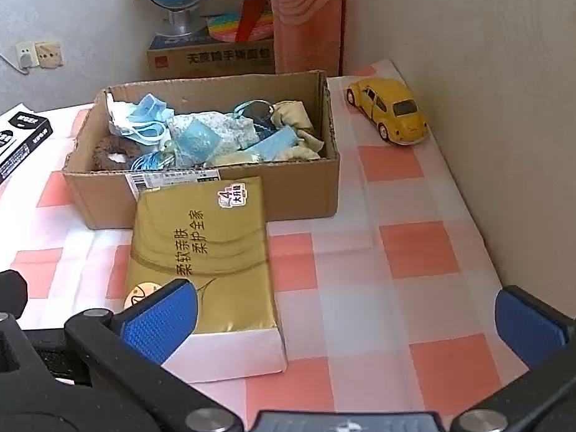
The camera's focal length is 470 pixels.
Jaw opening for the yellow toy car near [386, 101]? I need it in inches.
Approximately 2.0in.
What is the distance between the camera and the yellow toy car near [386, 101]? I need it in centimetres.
About 46.5cm from the camera.
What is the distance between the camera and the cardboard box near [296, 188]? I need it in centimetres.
Around 35.7cm.
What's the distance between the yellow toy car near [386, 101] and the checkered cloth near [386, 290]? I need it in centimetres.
20.7cm
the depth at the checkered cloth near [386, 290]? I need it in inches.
Approximately 13.1in.
